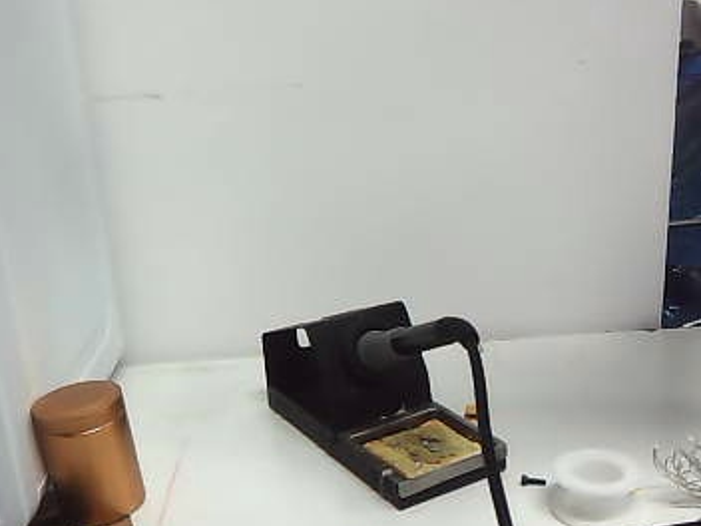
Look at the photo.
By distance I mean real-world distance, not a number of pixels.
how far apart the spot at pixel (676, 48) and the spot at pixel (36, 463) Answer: Around 51.5 centimetres, point to point.
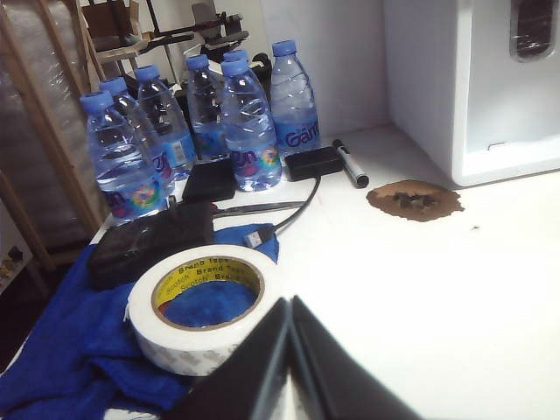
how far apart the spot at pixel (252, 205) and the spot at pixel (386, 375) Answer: Around 28.9 centimetres, point to point.
